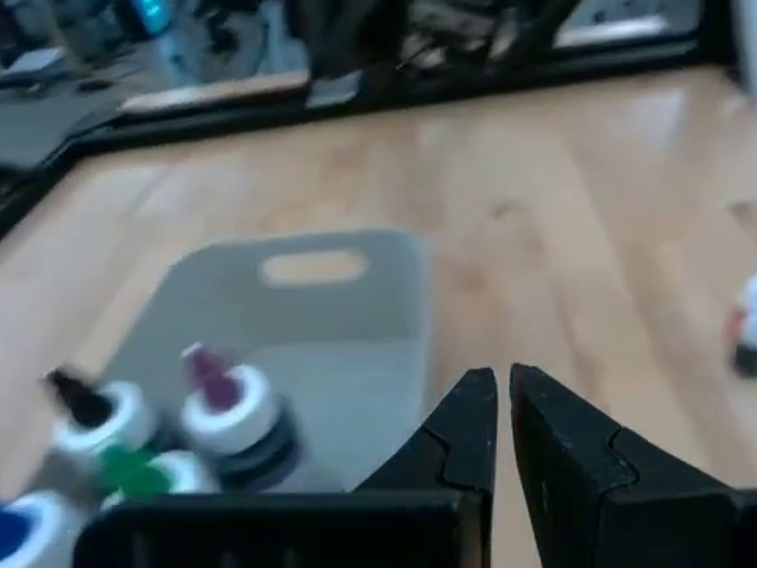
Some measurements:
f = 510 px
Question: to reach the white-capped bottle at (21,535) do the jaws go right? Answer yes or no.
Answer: No.

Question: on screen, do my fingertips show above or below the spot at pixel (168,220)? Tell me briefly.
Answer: In the image, the fingertips are below the spot at pixel (168,220).

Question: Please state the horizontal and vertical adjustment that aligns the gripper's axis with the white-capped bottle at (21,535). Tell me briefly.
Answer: Shift 135 millimetres left and 62 millimetres down.

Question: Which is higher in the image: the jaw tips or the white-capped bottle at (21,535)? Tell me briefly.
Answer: In the image, the jaw tips appear higher than the white-capped bottle at (21,535).

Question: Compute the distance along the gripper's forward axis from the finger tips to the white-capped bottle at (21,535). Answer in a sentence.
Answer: Only counting the approach direction, the white-capped bottle at (21,535) is forward of the fingertip plane by 17 millimetres.

